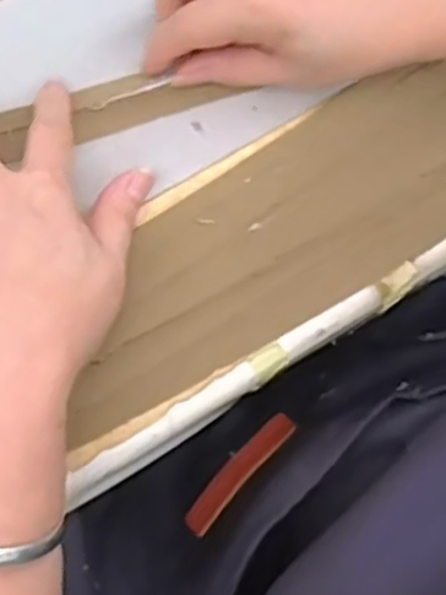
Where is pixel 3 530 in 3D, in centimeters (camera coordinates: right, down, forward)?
(-6.8, 7.1, 24.9)

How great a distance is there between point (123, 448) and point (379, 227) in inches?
5.69

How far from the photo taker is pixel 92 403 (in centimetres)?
33.0

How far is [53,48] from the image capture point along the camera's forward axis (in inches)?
14.69

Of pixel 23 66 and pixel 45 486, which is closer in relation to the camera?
pixel 45 486

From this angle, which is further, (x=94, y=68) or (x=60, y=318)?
(x=94, y=68)

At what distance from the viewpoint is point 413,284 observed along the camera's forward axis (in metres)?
0.355

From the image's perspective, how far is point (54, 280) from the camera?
0.285 metres

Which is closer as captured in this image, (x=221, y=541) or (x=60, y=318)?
(x=60, y=318)

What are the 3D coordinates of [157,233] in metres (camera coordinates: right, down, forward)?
(-0.029, -0.028, 0.350)

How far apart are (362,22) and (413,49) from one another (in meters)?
0.027

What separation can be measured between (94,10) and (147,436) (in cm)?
20.3

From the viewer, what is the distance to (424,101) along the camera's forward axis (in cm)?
36.9

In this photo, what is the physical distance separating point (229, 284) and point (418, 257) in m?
0.083

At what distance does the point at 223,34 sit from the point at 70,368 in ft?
0.498

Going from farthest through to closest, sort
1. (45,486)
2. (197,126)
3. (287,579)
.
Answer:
(197,126) > (287,579) > (45,486)

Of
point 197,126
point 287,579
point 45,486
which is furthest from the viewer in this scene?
point 197,126

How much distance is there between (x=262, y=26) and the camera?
12.43 inches

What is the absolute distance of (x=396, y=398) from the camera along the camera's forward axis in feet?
1.191

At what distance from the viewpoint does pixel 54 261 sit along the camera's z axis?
28.9 cm

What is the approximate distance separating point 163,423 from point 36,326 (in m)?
0.084

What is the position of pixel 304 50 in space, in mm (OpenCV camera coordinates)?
(34, -102, 326)

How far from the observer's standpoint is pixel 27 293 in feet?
0.908
